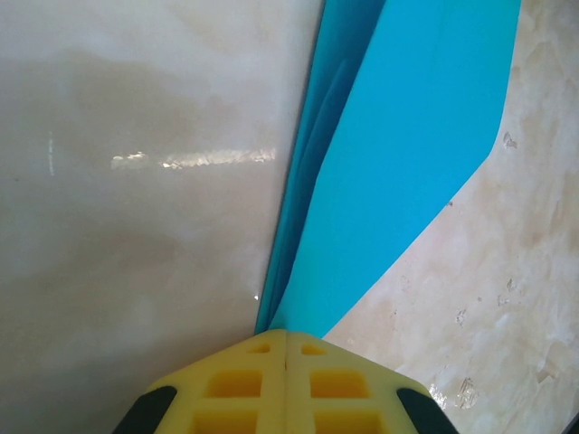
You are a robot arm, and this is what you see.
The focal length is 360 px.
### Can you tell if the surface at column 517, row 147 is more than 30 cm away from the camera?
nope

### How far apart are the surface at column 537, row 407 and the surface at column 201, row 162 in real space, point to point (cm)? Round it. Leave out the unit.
27

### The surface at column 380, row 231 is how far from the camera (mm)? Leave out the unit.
111

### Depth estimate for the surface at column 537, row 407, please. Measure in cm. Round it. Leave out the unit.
22

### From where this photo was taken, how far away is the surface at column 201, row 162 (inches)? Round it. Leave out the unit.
3

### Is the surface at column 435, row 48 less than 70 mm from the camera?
nope

